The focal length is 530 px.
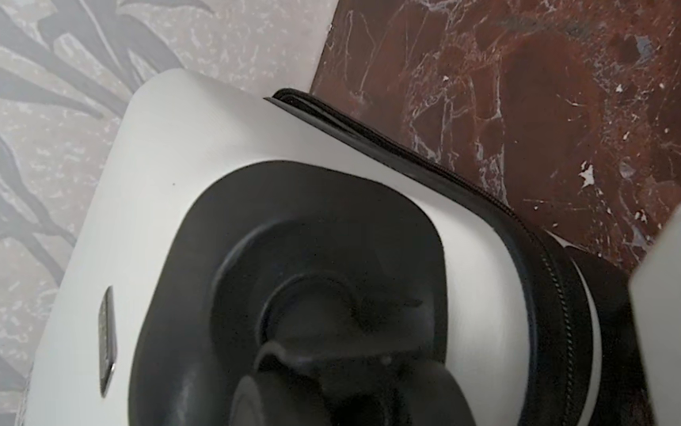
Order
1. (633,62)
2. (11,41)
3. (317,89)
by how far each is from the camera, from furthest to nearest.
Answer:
(317,89) → (11,41) → (633,62)

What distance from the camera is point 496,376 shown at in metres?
0.156

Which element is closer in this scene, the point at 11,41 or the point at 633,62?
the point at 633,62

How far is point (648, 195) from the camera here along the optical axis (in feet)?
0.906

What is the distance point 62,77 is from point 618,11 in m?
0.515

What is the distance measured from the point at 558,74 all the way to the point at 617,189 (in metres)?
0.090

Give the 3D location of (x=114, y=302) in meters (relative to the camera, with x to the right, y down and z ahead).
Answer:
(-0.088, 0.033, 0.219)

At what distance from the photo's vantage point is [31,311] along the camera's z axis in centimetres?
57.7

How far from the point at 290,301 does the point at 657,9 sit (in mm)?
295

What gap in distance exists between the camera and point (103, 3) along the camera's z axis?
1.852 feet

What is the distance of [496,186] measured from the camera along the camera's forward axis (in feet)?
1.197

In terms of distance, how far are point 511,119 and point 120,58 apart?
16.70 inches

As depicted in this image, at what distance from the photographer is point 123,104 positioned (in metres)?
0.588

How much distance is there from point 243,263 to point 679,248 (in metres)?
0.087

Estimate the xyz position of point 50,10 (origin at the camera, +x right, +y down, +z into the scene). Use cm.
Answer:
(-28.7, -19.0, 54.3)

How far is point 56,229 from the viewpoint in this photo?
0.577 m

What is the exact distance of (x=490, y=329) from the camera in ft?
0.514

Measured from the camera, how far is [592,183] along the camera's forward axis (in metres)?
0.305

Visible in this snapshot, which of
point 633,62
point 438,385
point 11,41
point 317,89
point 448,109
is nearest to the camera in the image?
point 438,385

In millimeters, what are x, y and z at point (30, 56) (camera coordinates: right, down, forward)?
(-304, -146, 541)

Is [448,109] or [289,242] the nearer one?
[289,242]

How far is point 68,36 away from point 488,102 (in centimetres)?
43.0
